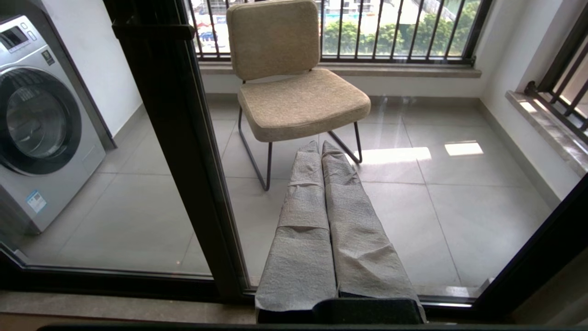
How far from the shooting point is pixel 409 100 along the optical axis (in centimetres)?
213.1

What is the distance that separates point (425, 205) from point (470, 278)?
1.278 ft

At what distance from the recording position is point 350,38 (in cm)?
203.1

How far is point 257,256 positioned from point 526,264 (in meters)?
0.946

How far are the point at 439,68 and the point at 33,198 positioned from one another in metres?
2.366

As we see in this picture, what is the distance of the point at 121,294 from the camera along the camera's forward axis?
45.11 inches

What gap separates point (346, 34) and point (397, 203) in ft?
4.004

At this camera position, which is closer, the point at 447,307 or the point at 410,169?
the point at 447,307

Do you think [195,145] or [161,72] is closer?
[161,72]

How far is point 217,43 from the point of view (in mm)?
2118

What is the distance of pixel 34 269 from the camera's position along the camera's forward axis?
1186 mm

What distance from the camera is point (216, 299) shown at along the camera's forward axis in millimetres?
1132

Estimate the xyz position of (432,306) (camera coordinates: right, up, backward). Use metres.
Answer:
(0.469, -0.455, -1.045)

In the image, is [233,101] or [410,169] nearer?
[410,169]

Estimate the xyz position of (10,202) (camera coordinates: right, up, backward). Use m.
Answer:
(-1.172, -0.107, -1.211)

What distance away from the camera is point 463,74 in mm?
1967

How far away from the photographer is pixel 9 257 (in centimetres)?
113.3

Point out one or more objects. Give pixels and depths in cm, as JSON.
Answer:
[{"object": "chair", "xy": [298, 97], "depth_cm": 153.5}]
